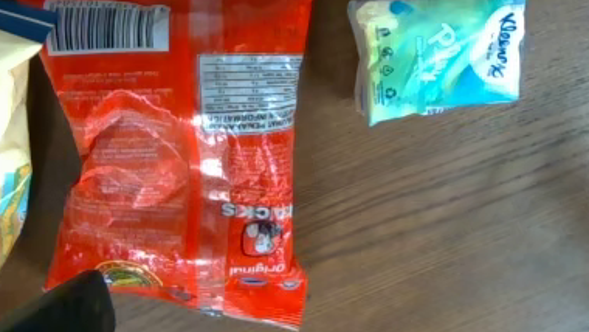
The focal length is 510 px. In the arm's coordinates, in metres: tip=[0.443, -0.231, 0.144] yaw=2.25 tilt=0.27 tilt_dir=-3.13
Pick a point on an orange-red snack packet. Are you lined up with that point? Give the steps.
Orange-red snack packet: pixel (172, 53)
Spot straight below the gripper: (307, 111)
Offset right in the picture: about -0.051 m
Offset up in the picture: about 0.034 m
Picture right, in the arm's axes = (cos(yaw), sin(yaw)) = (cos(2.25), sin(2.25)) = (-0.628, 0.778)
Picture up, in the arm's axes = (-sin(yaw), cos(yaw)) = (-0.778, -0.628)
Move = offset right * picture right + offset up * picture up = -0.051 * (-0.628, 0.778) + 0.034 * (-0.778, -0.628) = (0.006, -0.061) m
Target = tip + move = (0.443, -0.231) + (0.006, -0.061) = (0.449, -0.292) m
Distance to move = sqrt(0.006^2 + (-0.061)^2) = 0.061 m
Lined up (within 0.02 m)? 0.061 >= 0.02, so no
